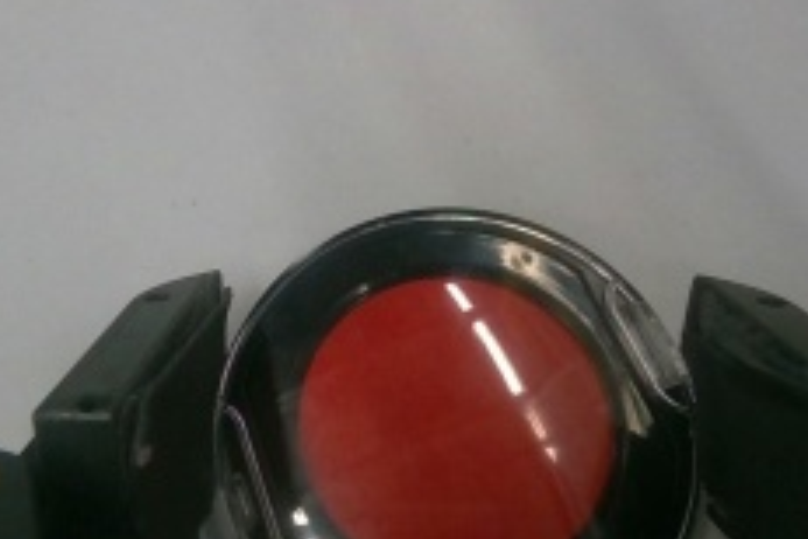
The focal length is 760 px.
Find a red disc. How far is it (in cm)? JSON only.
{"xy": [456, 425], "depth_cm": 8.3}
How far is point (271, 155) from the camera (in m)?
0.124
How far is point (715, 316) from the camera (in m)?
0.086
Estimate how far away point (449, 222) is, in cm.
9.5
